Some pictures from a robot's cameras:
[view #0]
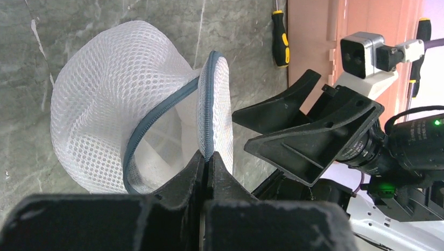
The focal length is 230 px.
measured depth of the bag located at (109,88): 173mm
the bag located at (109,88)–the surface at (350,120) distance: 205mm
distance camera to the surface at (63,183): 204mm
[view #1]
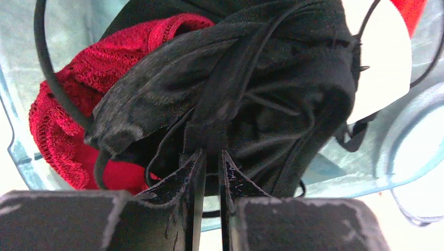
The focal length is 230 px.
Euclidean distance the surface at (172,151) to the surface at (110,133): 37mm
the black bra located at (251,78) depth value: 129mm
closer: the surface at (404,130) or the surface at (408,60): the surface at (408,60)
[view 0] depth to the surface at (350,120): 209mm
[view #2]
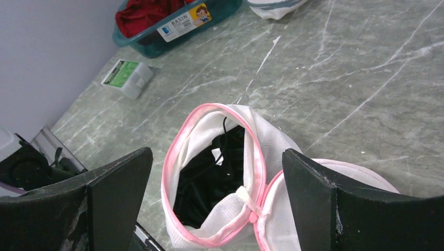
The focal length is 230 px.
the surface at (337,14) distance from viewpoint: 421mm
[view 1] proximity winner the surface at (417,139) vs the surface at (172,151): the surface at (172,151)
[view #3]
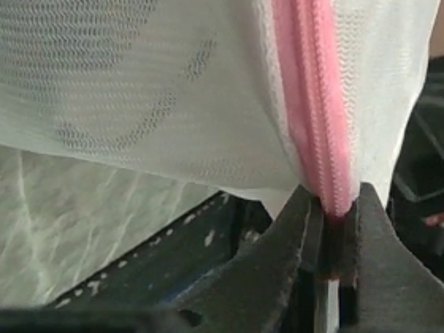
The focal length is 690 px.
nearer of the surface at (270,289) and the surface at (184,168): the surface at (270,289)
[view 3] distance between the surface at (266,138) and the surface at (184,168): 31mm
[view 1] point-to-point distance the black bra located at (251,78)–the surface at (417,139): 248mm
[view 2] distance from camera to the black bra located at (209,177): 301mm
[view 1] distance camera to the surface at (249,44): 117mm
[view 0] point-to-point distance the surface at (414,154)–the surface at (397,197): 69mm
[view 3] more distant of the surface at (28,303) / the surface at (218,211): the surface at (218,211)
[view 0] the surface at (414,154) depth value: 242mm
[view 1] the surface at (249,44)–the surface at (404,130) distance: 241mm
